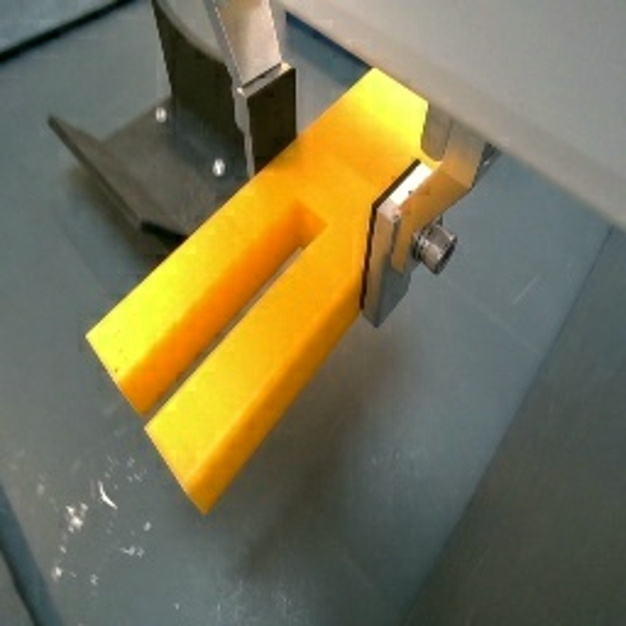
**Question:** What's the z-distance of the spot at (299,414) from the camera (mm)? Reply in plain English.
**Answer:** Seen from the camera, the spot at (299,414) lies at a depth of 208 millimetres.

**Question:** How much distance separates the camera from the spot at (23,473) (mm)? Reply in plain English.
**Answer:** The spot at (23,473) appears at a camera distance of 194 millimetres.

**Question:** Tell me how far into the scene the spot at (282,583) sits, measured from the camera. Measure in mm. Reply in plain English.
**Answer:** By my estimate, the spot at (282,583) is 172 millimetres from the camera.

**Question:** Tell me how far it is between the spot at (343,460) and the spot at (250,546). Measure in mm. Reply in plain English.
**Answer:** The 3D distance between the spot at (343,460) and the spot at (250,546) comes to 55 millimetres.

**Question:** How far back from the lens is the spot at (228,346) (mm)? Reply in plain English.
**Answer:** Relative to the camera, the spot at (228,346) sits at a depth of 118 millimetres.

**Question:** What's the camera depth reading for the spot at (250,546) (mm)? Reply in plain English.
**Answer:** Seen from the camera, the spot at (250,546) lies at a depth of 179 millimetres.

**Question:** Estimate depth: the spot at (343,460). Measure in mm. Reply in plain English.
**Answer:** The camera's distance to the spot at (343,460) comes out to 197 millimetres.

